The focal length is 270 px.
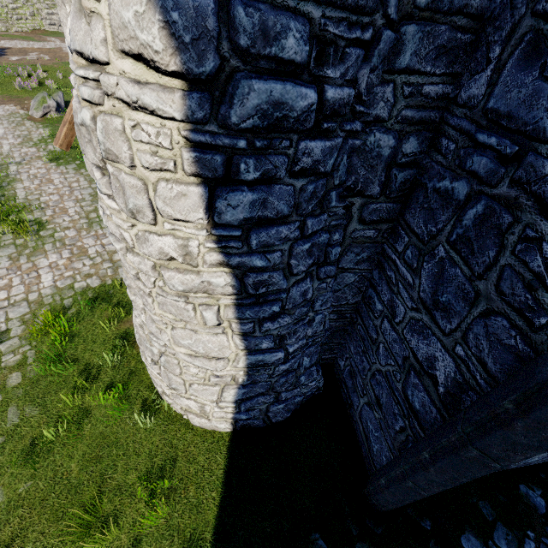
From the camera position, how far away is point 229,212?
2.56 metres

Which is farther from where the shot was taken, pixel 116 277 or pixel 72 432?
pixel 116 277

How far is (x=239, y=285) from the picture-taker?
318cm

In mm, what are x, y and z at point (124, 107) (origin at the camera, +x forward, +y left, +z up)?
(2115, 1153, 1286)

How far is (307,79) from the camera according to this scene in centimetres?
219

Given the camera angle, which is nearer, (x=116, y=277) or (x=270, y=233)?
(x=270, y=233)

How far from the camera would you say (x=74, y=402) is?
5.23 m

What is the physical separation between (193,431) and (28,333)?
180 inches

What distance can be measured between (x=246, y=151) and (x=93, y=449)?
5.57m

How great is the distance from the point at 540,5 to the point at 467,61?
1.97ft

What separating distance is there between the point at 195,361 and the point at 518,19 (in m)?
4.81

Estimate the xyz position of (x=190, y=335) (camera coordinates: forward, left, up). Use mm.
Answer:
(3701, 1128, -827)

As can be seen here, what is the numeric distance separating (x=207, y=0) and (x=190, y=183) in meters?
1.22

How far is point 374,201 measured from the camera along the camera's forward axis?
344 cm

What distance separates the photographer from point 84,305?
22.9ft

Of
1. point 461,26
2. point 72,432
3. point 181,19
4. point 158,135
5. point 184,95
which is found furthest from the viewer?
point 72,432

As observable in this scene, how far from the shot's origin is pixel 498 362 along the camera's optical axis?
234 centimetres

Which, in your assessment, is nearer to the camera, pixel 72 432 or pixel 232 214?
pixel 232 214

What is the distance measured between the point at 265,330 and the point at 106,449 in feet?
12.3

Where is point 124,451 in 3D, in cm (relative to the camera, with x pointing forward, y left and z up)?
(477, 260, -310)

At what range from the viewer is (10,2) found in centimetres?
3584

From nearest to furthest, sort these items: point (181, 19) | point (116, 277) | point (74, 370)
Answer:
1. point (181, 19)
2. point (74, 370)
3. point (116, 277)

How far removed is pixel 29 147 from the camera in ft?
44.7
